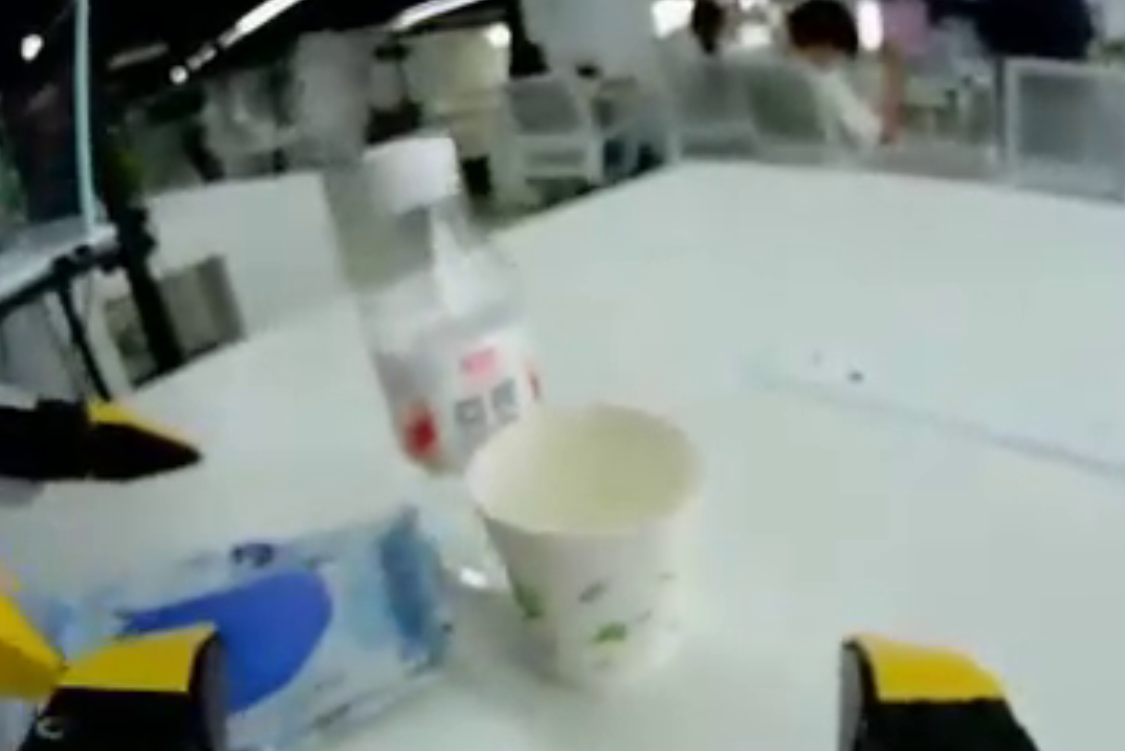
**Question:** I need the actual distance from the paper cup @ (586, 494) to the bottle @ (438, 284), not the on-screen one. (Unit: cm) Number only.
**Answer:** 8.3

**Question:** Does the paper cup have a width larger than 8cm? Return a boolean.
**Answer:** False

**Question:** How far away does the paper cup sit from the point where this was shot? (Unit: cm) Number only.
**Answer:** 20.2

